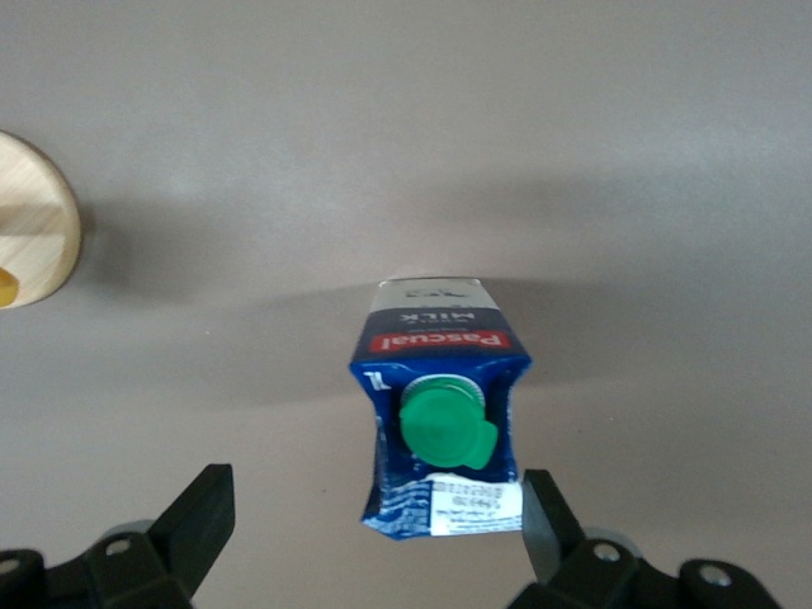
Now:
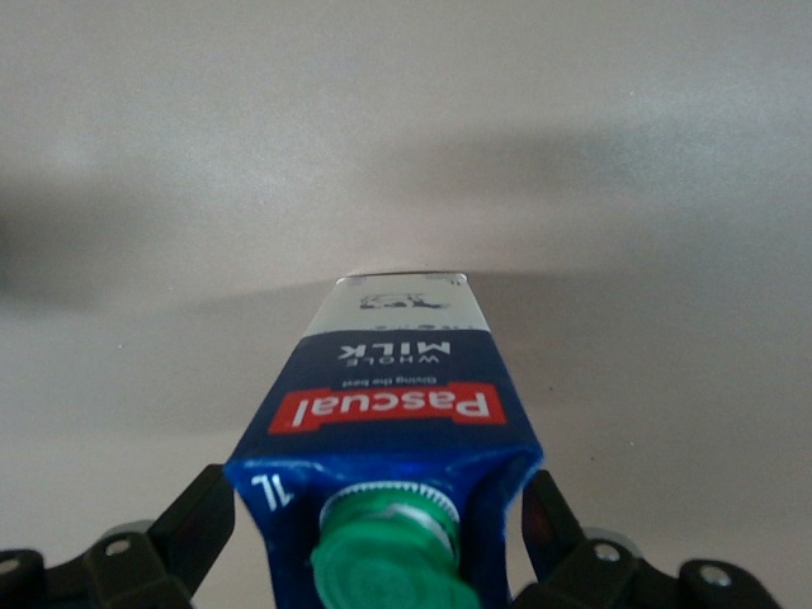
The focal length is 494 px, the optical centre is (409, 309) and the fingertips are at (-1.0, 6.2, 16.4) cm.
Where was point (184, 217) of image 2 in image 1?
[264, 233]
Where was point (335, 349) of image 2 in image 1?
[397, 316]
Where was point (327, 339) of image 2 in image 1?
[390, 312]
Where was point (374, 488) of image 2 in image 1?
[435, 377]
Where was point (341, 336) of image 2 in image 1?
[399, 310]
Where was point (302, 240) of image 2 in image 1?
[354, 252]
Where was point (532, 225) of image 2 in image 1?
[531, 243]
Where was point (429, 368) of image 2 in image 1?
[461, 324]
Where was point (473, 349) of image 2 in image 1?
[488, 316]
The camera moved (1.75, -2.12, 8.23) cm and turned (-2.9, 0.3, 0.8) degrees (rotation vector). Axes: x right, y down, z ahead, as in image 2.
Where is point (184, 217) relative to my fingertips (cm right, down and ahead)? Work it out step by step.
Same point in image 1: (264, 233)
Lens distortion: small
Without the rotation = (264, 233) rotated by (2.9, -0.3, -0.8) degrees = (259, 209)
Shift in x = 259 - 184 = 75 px
Pixels from centre = 259 - 409 = -150 px
Depth = (focal length * move right - pixels from centre * move ahead) / shift = (494 * 1.75 - (-150) * 8.23) / 75 = (864.5 - (-1234.5)) / 75 = 2099 / 75 = 28.0 cm
Right of the camera = (x - centre x) * depth / focal length = (184 - 409) * 28.0 / 494 = -12.8 cm
Down from the camera = (y - centre y) * depth / focal length = (217 - 309) * 28.0 / 494 = -5.2 cm
Offset = (right, down, depth) - fingertips = (-12.8, -5.2, 28.0) - (-1.0, 6.2, 16.4) = (-11.8, -11.4, 11.6) cm
Would closing now pinch that exact spot? no
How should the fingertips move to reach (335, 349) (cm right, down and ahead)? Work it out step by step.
Same point in image 1: (397, 316)
Lens distortion: small
Without the rotation = (397, 316) rotated by (2.9, -0.3, -0.8) degrees = (394, 291)
Shift in x = 394 - 335 = 59 px
Pixels from centre = 394 - 409 = -15 px
Depth = (focal length * move right - pixels from centre * move ahead) / shift = (494 * 1.75 - (-15) * 8.23) / 59 = (864.5 - (-123.45)) / 59 = 987.95 / 59 = 16.7 cm
Right of the camera = (x - centre x) * depth / focal length = (335 - 409) * 16.7 / 494 = -2.5 cm
Down from the camera = (y - centre y) * depth / focal length = (349 - 309) * 16.7 / 494 = 1.4 cm
Offset = (right, down, depth) - fingertips = (-2.5, 1.4, 16.7) - (-1.0, 6.2, 16.4) = (-1.5, -4.8, 0.3) cm
Would closing now pinch that exact spot? no
